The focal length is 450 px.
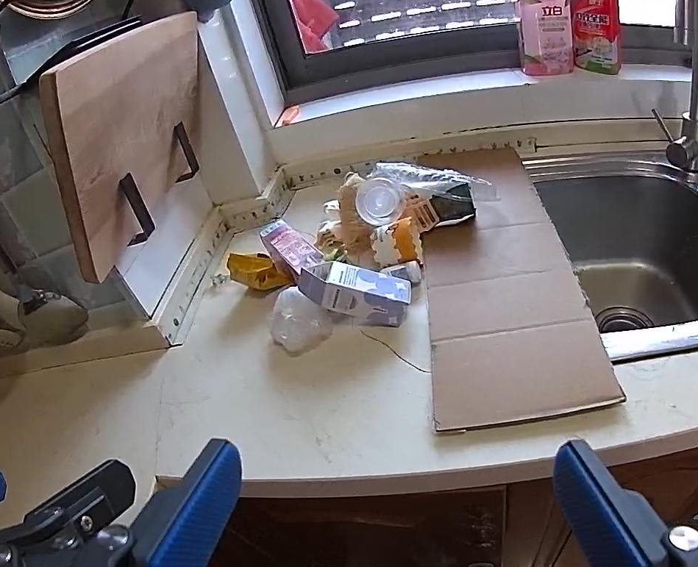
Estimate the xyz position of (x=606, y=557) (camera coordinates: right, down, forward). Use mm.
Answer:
(54, 59, 72)

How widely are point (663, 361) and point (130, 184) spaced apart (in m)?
0.566

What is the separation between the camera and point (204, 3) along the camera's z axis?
0.506 m

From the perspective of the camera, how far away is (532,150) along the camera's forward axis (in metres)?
0.691

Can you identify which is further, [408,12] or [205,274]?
[408,12]

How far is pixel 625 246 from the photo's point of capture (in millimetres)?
676

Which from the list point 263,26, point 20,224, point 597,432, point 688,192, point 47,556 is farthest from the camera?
point 263,26

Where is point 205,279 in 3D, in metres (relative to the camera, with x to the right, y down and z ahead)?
(-0.211, -0.009, 0.639)

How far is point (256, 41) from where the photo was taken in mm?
694

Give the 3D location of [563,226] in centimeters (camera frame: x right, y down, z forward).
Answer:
(35.1, -10.0, 68.2)

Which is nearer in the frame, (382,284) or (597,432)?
(597,432)

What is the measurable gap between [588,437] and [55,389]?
2.218ft

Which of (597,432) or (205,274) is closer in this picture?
(597,432)

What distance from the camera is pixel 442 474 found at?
0.331m

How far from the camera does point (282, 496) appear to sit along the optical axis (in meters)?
0.380

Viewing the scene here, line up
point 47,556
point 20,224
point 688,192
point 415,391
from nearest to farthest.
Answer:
point 47,556 → point 415,391 → point 20,224 → point 688,192

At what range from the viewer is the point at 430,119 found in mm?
703

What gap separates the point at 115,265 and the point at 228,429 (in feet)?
0.774

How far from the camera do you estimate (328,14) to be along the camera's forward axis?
0.753 metres

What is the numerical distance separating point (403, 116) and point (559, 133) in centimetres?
26.6

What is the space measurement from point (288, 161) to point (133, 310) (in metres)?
0.389

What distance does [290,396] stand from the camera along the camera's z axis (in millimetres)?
431

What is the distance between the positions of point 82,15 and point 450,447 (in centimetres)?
63.4
